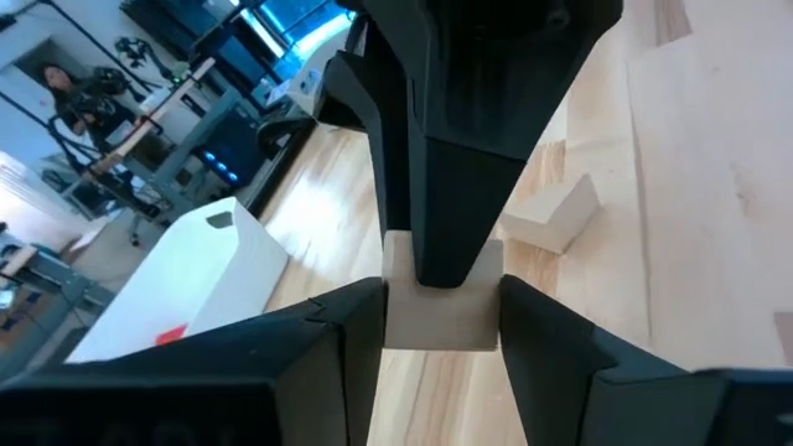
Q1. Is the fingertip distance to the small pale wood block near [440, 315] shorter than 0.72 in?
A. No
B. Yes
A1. B

